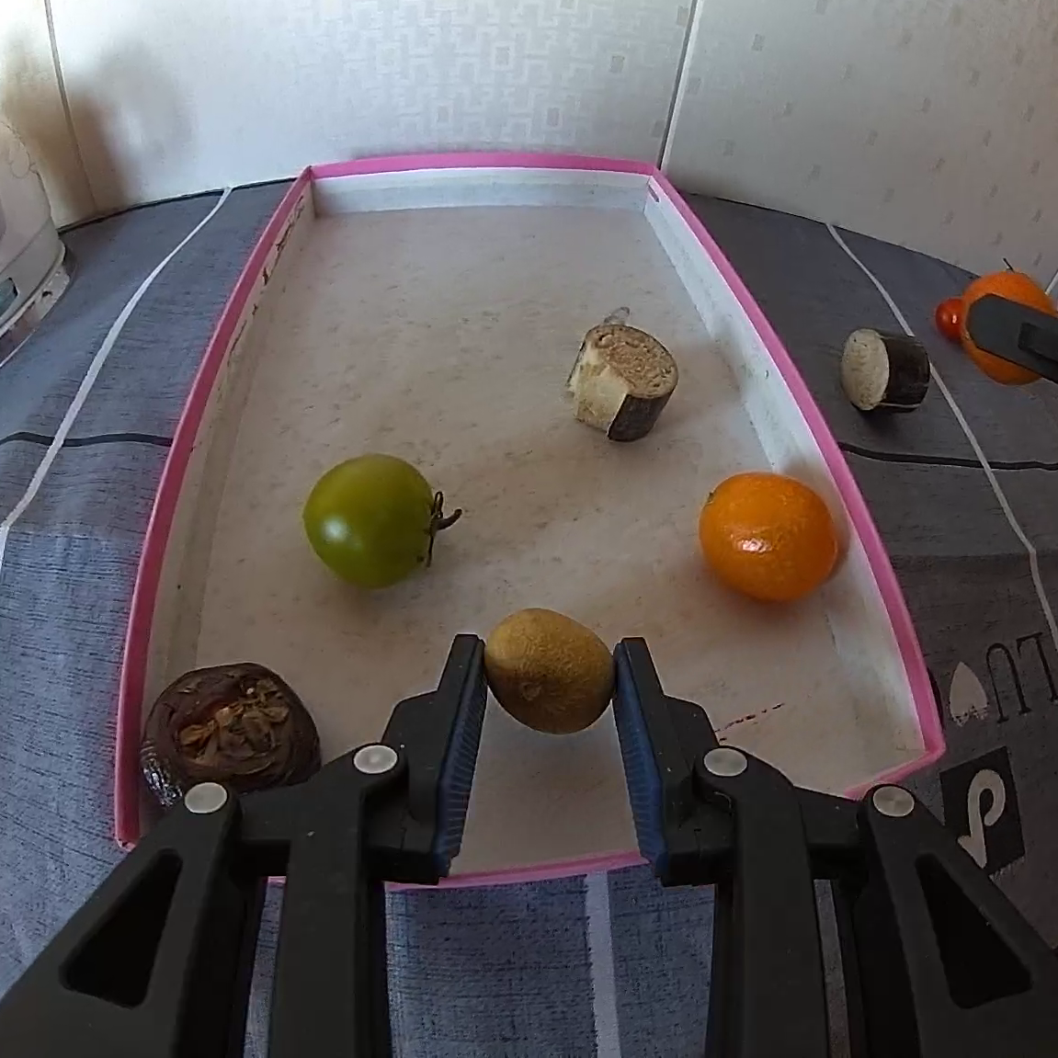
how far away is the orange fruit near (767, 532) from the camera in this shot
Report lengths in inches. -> 5.3 in
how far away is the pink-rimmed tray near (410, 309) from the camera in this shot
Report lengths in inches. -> 8.4 in
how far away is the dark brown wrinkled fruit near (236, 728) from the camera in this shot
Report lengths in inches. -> 3.8 in
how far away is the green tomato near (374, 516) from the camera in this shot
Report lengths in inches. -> 5.0 in
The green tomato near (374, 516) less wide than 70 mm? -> yep
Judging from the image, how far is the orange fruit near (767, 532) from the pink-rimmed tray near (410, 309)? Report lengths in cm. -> 16.0 cm
